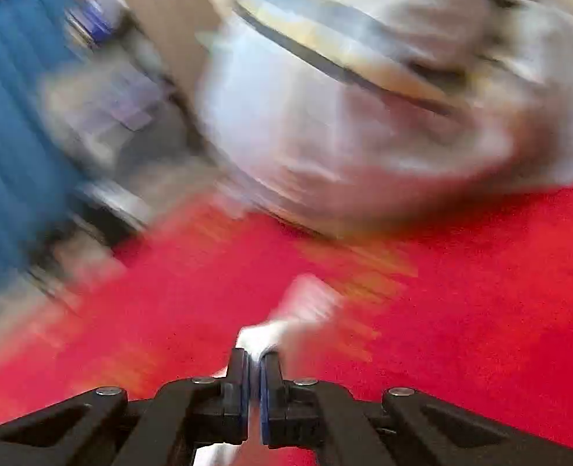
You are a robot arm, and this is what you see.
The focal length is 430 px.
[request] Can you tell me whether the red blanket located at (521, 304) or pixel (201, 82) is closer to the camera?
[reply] The red blanket located at (521, 304).
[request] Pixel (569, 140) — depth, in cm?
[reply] 45.2 centimeters.
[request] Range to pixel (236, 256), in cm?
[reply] 84.3 centimeters.
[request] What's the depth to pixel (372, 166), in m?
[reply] 0.507 meters.
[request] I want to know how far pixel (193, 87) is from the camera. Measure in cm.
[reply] 195.1 centimeters.
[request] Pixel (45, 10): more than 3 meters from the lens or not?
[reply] Nope.
